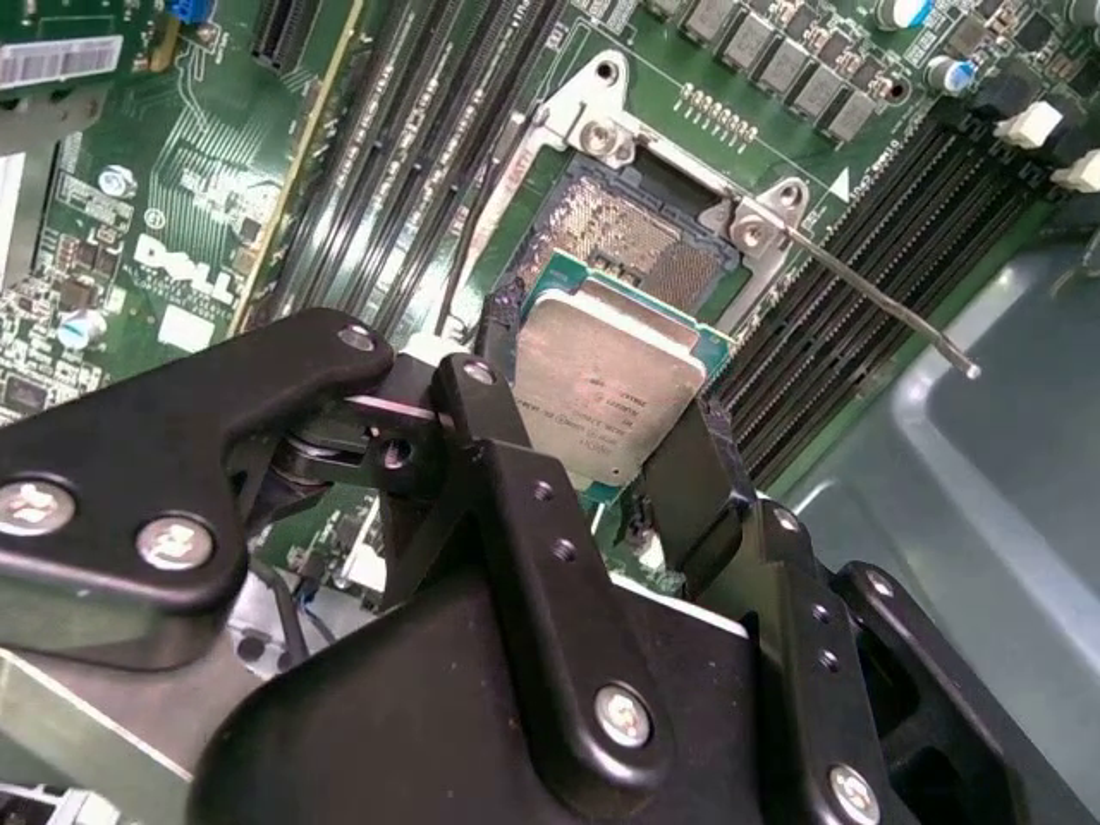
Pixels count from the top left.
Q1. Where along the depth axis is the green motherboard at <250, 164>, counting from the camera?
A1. Close to 168 millimetres.

